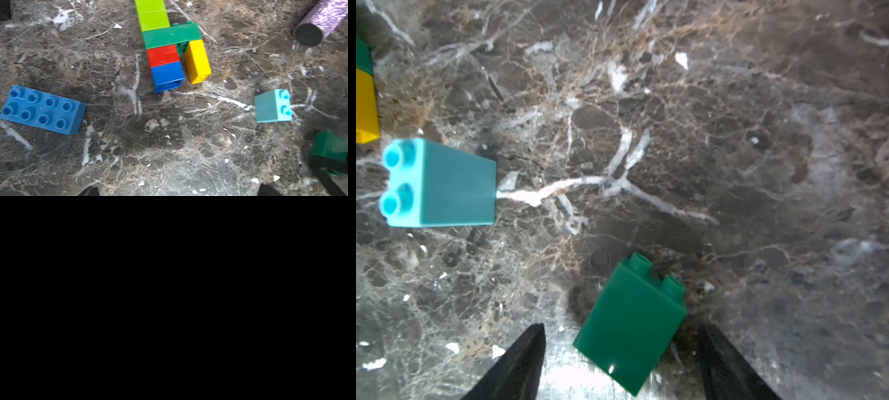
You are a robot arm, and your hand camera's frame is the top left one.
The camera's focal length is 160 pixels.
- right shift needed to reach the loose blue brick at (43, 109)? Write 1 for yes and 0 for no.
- 0
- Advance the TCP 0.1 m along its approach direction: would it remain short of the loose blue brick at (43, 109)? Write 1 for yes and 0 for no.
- 0
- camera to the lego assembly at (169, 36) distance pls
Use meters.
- 0.177 m
